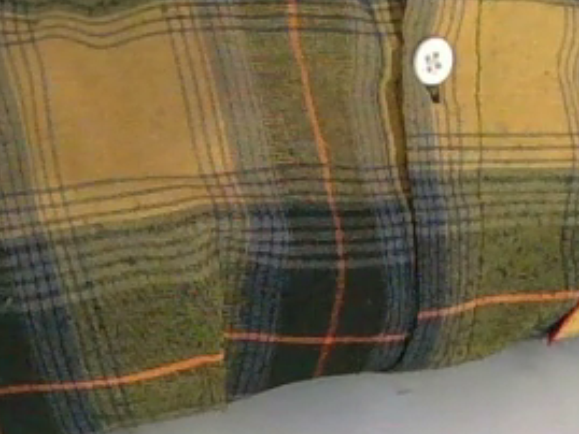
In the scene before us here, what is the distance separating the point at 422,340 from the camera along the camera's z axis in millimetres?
237

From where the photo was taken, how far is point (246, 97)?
20.9cm

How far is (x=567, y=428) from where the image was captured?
26.5 centimetres

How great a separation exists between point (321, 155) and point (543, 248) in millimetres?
77

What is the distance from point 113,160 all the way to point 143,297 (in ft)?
0.11

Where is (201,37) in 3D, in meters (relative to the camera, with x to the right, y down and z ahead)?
(-0.022, -0.043, 0.207)

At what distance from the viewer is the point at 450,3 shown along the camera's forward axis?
228mm

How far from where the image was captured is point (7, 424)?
20.1 centimetres

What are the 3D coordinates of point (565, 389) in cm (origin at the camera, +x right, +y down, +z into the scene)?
(9.2, 5.8, 28.0)

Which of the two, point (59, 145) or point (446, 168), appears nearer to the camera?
point (59, 145)

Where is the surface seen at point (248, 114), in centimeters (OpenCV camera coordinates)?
(-1.0, -2.5, 20.8)

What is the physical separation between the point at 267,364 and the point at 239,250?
0.114ft

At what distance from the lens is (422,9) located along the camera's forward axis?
0.737ft

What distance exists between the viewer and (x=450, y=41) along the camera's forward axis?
0.23 m

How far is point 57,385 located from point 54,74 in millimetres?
73

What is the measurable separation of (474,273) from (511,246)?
14mm

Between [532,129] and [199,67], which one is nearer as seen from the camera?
[199,67]

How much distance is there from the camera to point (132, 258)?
197mm

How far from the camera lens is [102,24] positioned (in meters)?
0.20

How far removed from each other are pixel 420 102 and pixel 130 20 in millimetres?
78

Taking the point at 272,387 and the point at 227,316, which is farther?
the point at 272,387
